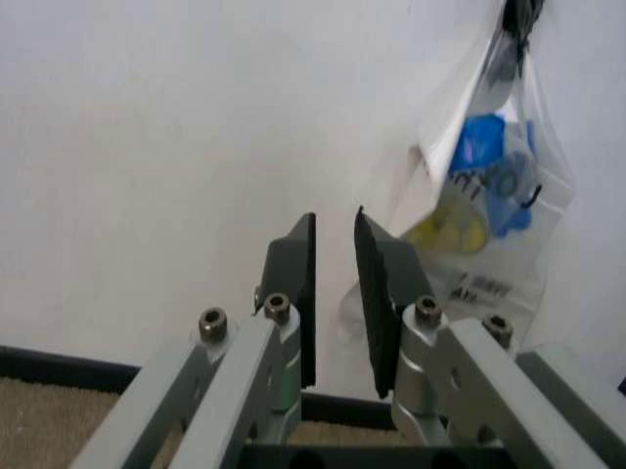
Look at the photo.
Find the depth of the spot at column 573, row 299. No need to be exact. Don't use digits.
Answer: Fifty-six centimetres.
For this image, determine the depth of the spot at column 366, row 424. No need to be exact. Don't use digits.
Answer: Sixty-two centimetres.
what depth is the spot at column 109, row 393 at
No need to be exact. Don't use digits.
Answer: Fifty-five centimetres.
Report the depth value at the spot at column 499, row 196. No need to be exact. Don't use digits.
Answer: Forty-three centimetres.
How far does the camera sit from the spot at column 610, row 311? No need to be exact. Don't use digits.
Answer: Fifty-eight centimetres.
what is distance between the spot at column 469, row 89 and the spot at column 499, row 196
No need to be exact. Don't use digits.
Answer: Thirteen centimetres.
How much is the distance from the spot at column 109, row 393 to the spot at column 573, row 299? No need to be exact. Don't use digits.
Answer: Eighty-three centimetres.
